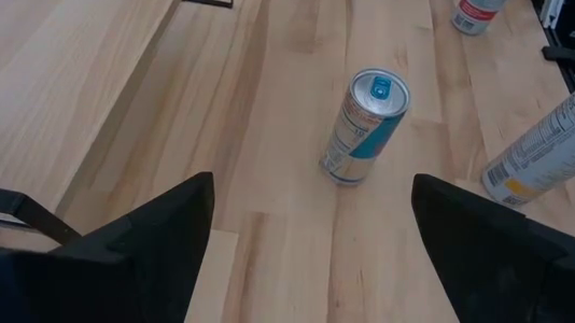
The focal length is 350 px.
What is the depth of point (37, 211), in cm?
18.1
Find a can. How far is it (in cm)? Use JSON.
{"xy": [378, 95], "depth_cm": 29.0}
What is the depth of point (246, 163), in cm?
39.2
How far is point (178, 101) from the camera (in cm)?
43.0
